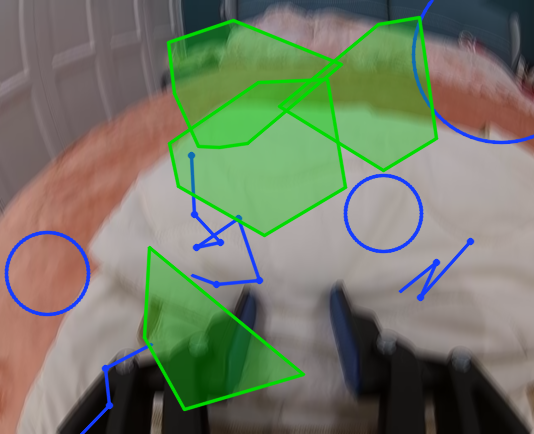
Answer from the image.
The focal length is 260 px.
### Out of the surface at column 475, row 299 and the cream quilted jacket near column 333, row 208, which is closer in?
the surface at column 475, row 299

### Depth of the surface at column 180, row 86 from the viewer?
~0.688 meters

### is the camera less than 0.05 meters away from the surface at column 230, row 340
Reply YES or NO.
NO

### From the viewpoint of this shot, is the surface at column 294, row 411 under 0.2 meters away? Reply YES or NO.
YES

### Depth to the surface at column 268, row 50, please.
~0.934 meters

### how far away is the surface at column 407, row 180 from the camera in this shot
~0.124 meters

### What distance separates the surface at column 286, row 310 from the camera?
~0.109 meters

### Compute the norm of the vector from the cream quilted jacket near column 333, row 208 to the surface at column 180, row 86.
~0.753 meters

